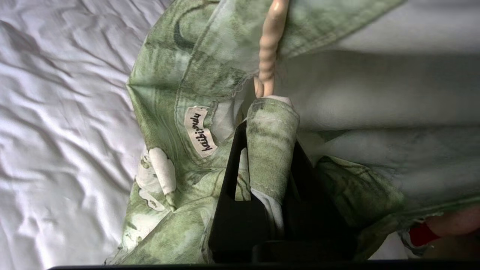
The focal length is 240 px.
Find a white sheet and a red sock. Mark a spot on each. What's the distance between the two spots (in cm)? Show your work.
White sheet: pixel (72, 144), depth ≈ 36.0 cm
Red sock: pixel (422, 235), depth ≈ 108.9 cm
Difference in the image plane ≈ 117.6 cm
Depth difference = 108.9 - 36.0 = 72.9 cm
Straight-line distance = sqrt(difference in the image plane^2 + depth difference^2) = sqrt(117.6^2 + 72.9^2) = 138.4 cm
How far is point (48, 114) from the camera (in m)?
0.372
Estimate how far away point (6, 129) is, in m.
0.336
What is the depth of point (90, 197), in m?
0.326
